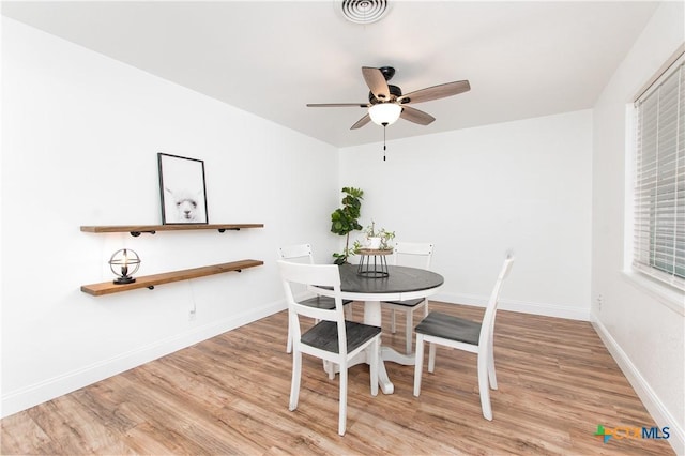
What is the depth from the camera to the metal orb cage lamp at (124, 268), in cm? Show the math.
Edge pixels: (124, 248), (124, 284)
Real size parallel to the image plane: about 29.0 cm
Size in pixels = 284 - 248 = 36 px
Focal length: about 300 px
Depth = focal length * real size / size in pixels = 300 * 29.0 / 36 = 241.7 cm
